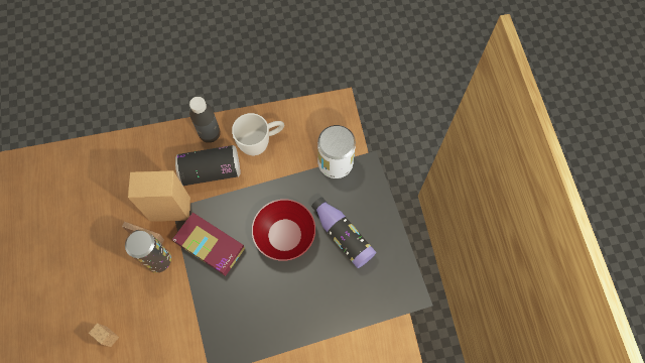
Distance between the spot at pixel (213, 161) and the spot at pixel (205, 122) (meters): 0.080 metres
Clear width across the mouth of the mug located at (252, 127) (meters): 0.070 metres
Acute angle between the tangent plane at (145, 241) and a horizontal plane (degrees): 1 deg
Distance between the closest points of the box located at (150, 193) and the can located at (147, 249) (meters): 0.054 metres
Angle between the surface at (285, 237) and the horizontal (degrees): 0 deg
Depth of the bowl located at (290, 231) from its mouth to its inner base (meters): 0.041 metres
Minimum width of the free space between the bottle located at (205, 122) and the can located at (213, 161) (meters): 0.033 metres
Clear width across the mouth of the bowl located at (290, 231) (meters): 0.121 metres
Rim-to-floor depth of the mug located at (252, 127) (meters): 0.056 metres
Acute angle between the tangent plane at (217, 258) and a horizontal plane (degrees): 0 deg
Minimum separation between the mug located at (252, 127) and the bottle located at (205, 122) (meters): 0.038 metres
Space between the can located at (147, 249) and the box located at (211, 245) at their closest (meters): 0.020 metres
